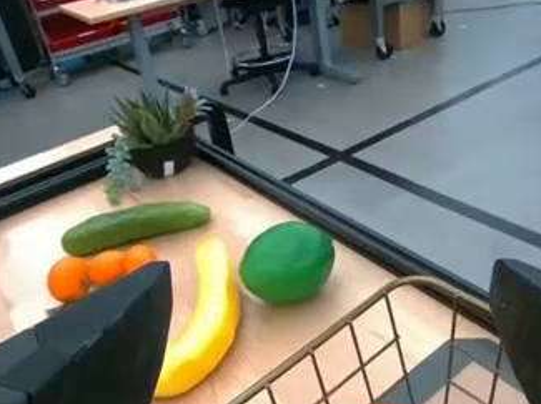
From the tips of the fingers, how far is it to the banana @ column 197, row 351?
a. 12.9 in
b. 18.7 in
a.
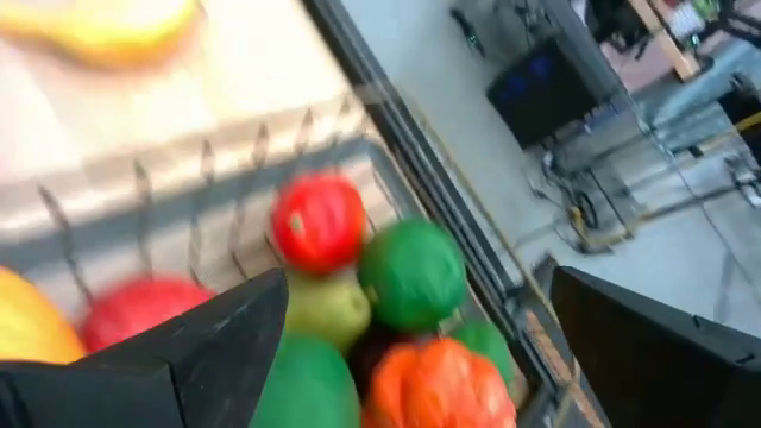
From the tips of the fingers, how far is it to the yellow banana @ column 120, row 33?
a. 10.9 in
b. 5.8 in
a.
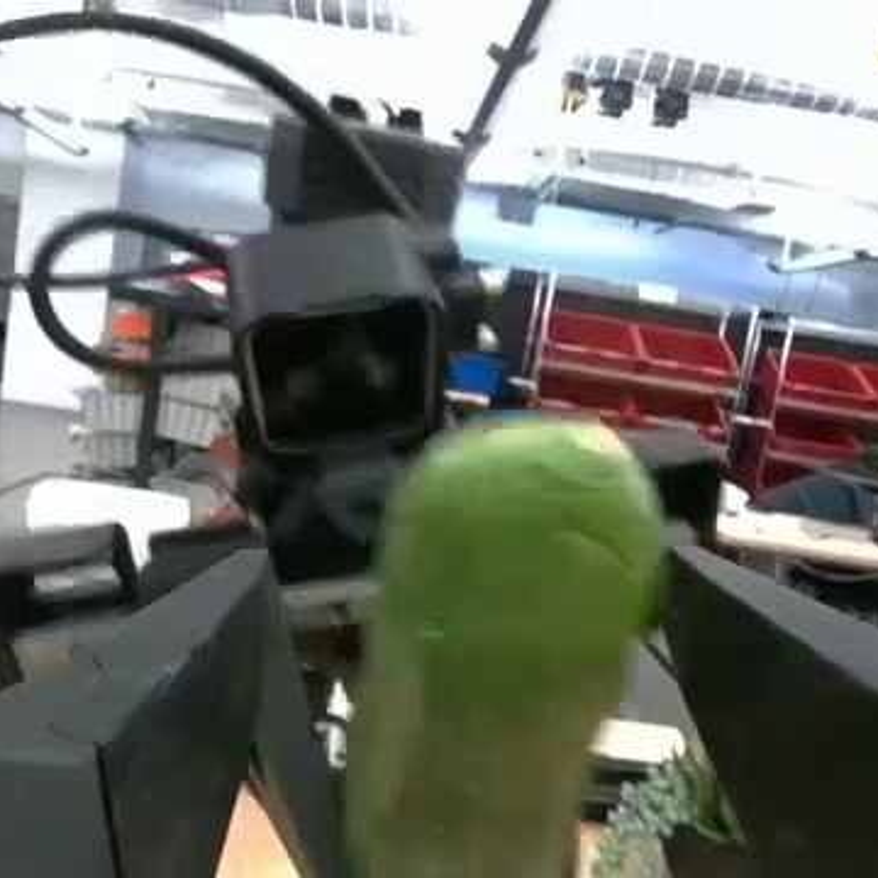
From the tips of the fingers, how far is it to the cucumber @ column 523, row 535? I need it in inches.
0.7 in
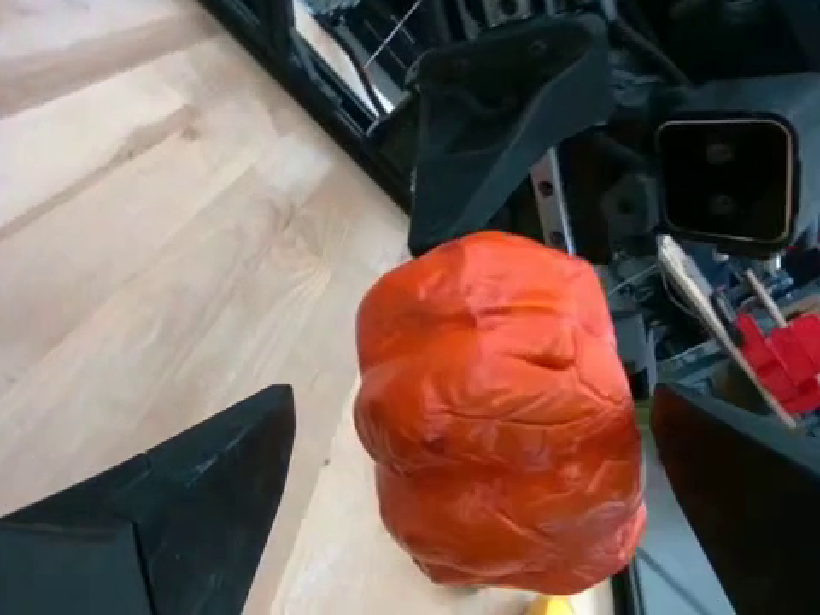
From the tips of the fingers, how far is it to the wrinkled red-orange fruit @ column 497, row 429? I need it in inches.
0.6 in
